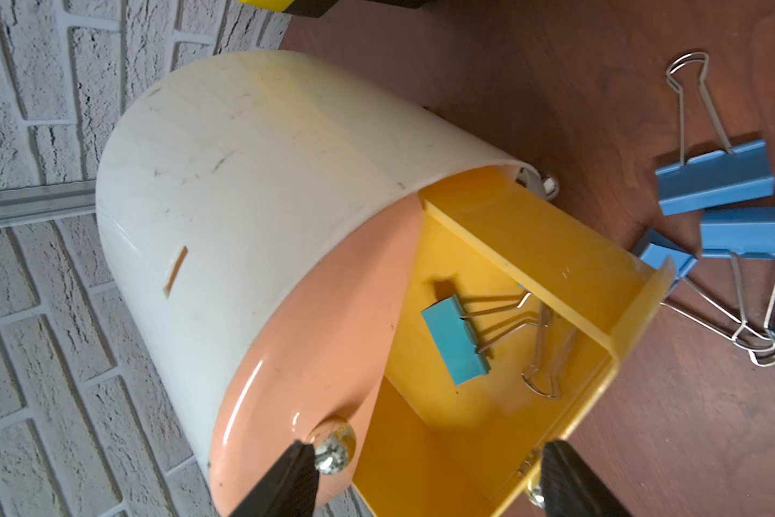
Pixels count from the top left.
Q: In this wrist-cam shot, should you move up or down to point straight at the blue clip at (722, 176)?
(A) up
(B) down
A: A
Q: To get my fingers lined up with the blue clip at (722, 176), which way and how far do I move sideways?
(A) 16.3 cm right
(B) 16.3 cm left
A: A
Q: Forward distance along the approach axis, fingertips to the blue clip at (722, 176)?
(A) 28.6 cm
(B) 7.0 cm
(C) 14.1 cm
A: C
